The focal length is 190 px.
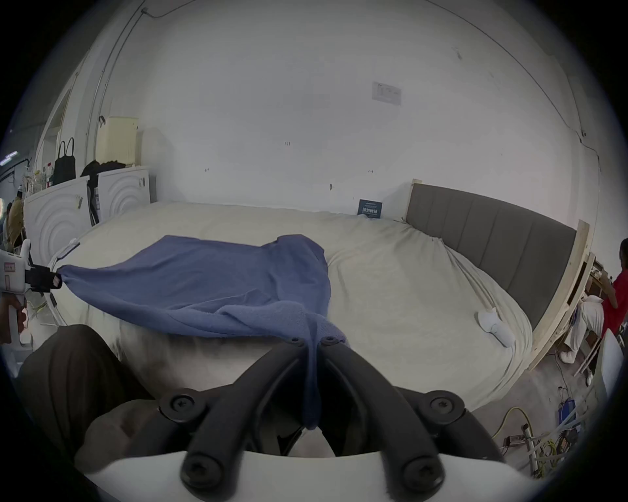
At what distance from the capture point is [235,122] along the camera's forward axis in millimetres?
1094

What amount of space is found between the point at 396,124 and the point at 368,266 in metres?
1.201

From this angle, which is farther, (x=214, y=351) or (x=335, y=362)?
(x=214, y=351)

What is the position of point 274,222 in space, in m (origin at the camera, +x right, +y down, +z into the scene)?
(-0.187, -0.135, 0.858)

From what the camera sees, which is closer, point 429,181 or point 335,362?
point 335,362

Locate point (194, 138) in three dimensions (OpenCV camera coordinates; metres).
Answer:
(-0.978, -0.925, 1.124)

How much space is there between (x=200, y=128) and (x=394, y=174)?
1577 mm

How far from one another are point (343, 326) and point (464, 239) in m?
0.678

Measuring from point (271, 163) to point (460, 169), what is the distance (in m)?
1.565

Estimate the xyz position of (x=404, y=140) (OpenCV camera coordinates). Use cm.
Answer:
(67.4, -83.0, 112.3)

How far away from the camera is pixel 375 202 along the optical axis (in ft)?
4.338

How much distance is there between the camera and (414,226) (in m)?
1.086

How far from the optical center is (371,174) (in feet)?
4.075

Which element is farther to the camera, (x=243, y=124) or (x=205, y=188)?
(x=205, y=188)

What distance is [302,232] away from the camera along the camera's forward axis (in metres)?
0.762

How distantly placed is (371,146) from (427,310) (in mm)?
1200

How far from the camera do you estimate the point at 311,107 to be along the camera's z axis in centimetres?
105.7

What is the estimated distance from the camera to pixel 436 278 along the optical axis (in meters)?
0.504

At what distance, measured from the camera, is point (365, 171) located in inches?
48.71

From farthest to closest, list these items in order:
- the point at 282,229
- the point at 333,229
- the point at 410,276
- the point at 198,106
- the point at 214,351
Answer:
the point at 198,106
the point at 333,229
the point at 282,229
the point at 410,276
the point at 214,351

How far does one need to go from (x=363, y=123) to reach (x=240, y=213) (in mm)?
1047

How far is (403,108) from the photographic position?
1019 mm

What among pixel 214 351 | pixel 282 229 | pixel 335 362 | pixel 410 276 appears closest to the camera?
pixel 335 362
